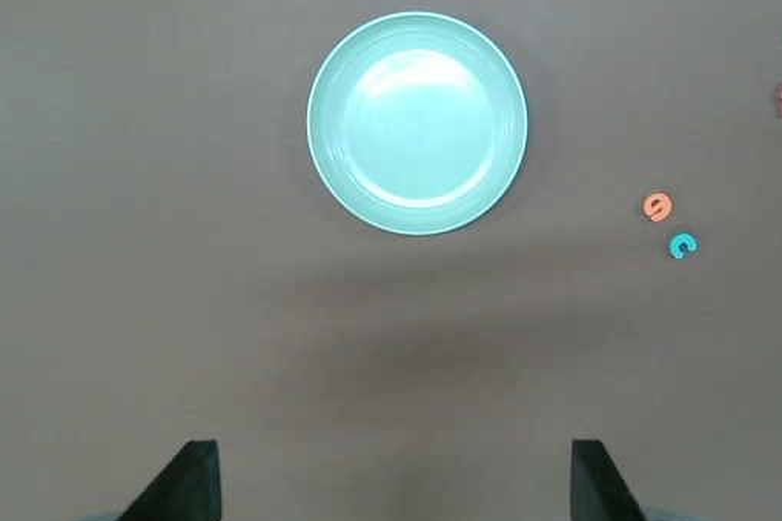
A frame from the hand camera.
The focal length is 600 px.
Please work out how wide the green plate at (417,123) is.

about 19.8 cm

